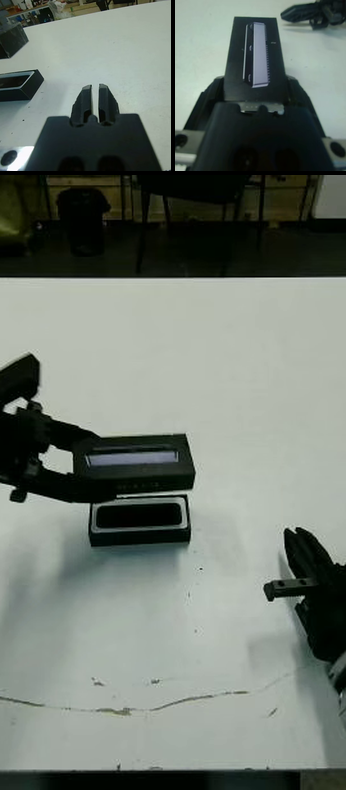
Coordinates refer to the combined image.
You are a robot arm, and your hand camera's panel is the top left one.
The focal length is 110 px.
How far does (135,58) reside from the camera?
182 mm

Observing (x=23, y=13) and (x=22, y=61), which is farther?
(x=23, y=13)

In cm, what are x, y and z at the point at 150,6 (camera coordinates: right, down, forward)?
(27.0, -32.7, 42.4)

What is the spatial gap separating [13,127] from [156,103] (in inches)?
6.74

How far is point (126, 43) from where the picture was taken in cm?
23.3

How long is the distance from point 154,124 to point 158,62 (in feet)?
0.359

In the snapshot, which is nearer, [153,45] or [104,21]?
[153,45]

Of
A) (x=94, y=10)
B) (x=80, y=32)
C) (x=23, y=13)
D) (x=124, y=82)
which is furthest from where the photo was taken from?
(x=23, y=13)

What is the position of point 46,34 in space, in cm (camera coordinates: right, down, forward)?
(-15.1, -19.9, 44.4)

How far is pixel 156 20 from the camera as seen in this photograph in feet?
0.959

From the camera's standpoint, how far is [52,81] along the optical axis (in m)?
0.191

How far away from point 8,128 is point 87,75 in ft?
0.423

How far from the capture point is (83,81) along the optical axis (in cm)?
17.0

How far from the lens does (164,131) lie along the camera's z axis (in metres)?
0.087

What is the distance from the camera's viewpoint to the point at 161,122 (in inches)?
3.67

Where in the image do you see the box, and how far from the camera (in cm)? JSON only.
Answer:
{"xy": [10, 86], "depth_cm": 16.5}

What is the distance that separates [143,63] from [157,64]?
0.020 m

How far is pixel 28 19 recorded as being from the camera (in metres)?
3.715
